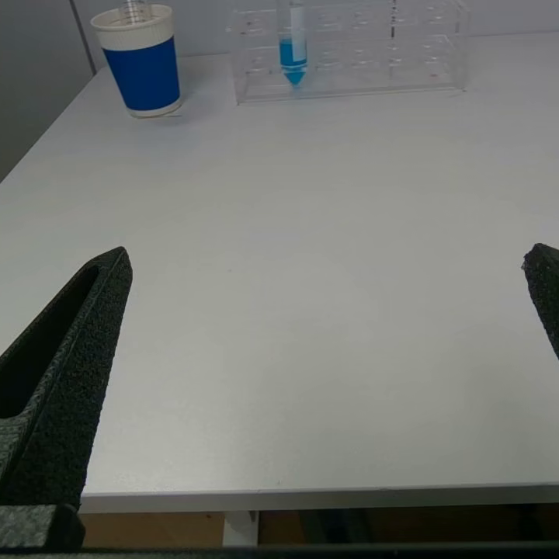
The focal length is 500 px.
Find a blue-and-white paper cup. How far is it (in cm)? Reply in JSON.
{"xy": [139, 43], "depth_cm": 46.3}
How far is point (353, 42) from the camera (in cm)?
57.0
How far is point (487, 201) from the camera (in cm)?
36.1
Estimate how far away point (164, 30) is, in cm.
47.1
